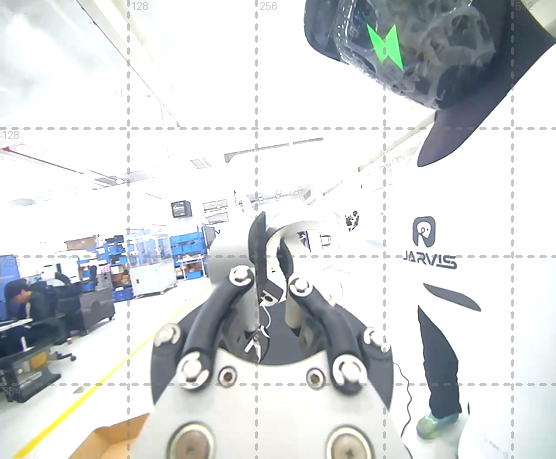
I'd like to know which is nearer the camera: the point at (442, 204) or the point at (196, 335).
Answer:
The nearer one is the point at (196, 335).
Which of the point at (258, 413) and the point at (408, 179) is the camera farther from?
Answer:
The point at (408, 179) is further.
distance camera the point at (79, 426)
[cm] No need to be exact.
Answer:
Approximately 138 cm.
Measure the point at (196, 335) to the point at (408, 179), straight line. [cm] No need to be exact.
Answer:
roughly 29 cm
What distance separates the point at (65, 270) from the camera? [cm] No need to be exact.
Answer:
I'd estimate 354 cm.
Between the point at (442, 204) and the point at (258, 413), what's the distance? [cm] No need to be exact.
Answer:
Roughly 23 cm.
